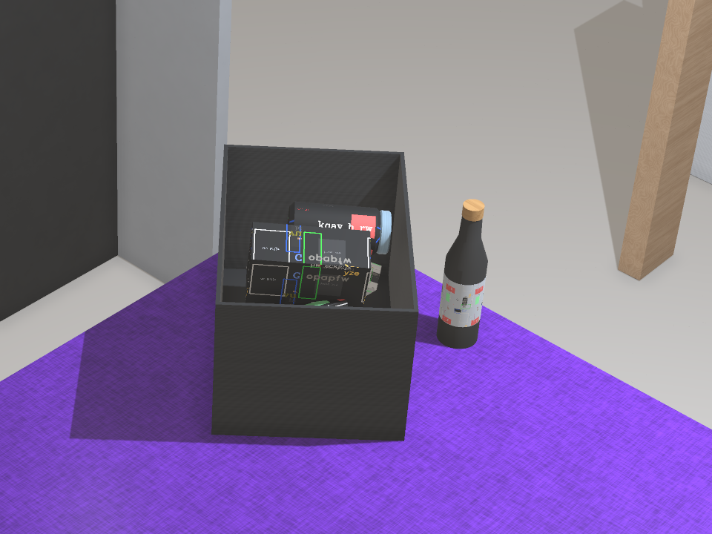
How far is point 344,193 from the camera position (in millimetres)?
2709

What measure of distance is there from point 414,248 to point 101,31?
3.084ft

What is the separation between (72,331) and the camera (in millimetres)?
3996

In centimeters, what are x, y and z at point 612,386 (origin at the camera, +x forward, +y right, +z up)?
(262.3, 36.5, -17.0)

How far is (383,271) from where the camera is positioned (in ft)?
9.166

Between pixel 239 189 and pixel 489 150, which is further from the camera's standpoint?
pixel 489 150

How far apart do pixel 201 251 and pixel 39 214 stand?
0.355m

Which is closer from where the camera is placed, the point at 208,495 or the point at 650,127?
the point at 208,495

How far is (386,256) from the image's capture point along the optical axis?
2.777 metres

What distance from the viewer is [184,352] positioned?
8.591 feet

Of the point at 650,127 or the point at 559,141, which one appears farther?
the point at 559,141

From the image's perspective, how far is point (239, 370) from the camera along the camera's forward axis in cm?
241.7

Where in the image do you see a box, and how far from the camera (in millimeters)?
(307, 264), 2448 millimeters

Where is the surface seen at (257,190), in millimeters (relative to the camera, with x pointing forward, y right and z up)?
(2702, -144, 111)

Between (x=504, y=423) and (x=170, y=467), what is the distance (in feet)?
1.529

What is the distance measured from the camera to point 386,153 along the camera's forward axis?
2.670 metres

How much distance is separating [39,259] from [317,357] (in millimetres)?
1733

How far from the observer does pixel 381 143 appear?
470.1cm
